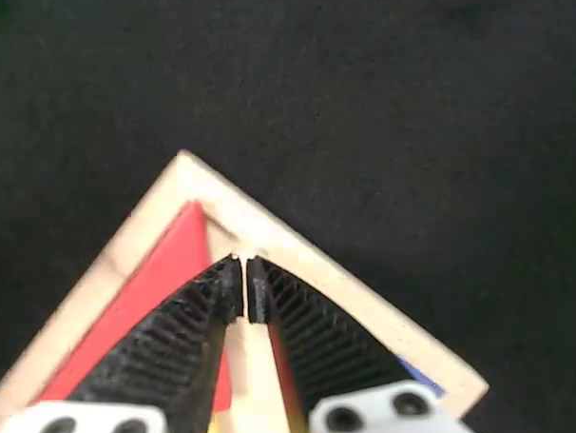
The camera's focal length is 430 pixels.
The difference in camera distance, the surface at (25, 285) minus the surface at (172, 372), is 5 cm.
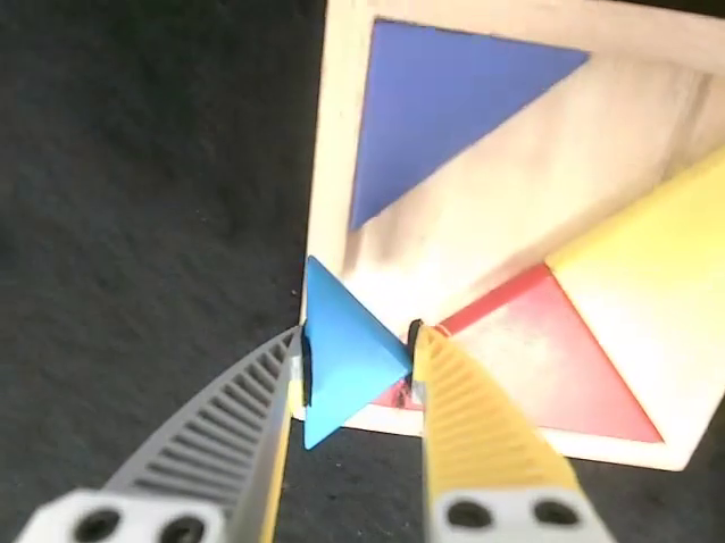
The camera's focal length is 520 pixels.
The difference in camera distance, the surface at (107, 360) minus the light blue triangle at pixel (346, 357), is 4 cm.
